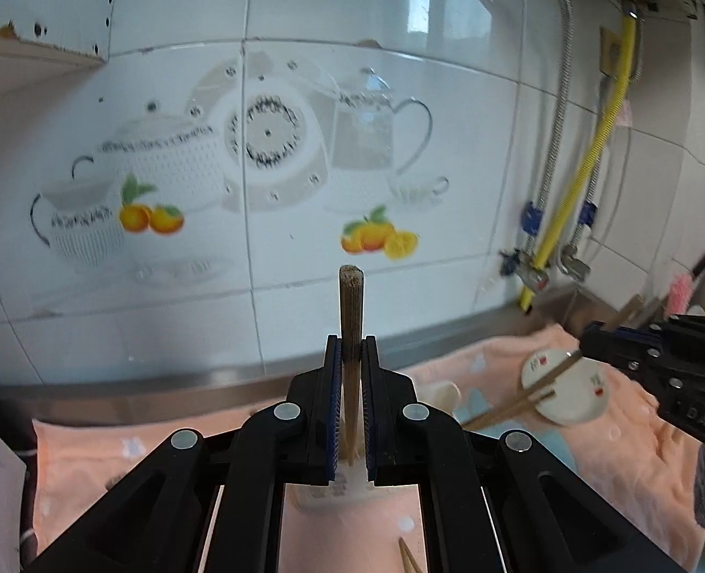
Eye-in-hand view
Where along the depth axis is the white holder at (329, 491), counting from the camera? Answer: around 30.8 centimetres
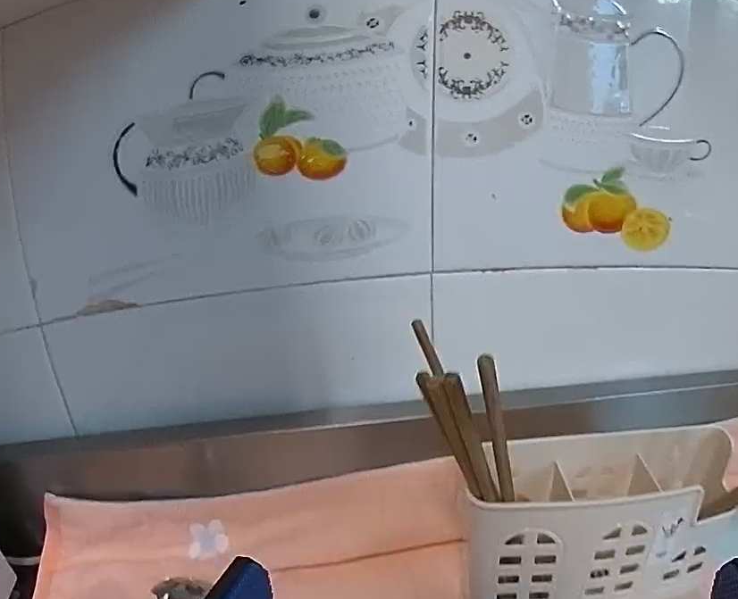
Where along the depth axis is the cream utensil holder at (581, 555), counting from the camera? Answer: around 29.4 centimetres
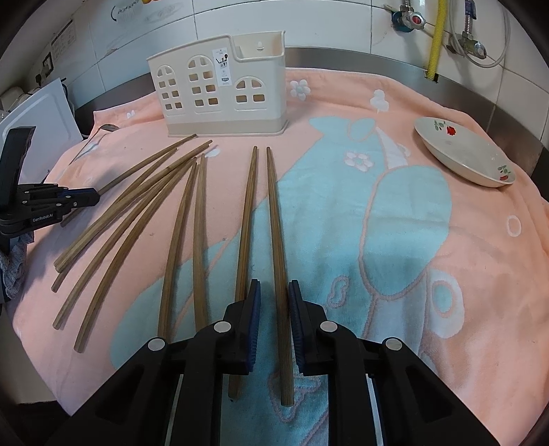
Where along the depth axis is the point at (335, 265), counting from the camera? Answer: around 13.5 centimetres
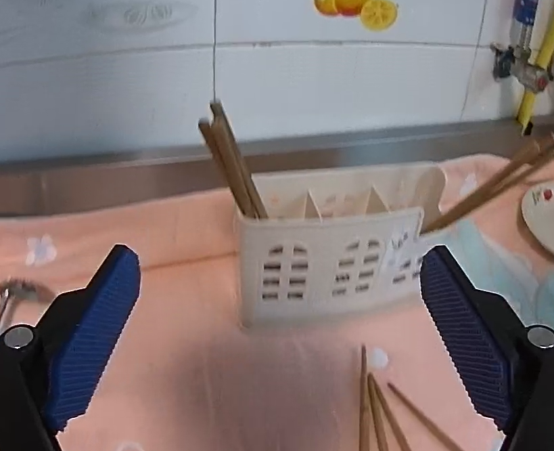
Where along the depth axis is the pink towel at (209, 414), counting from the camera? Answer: around 32.4 centimetres
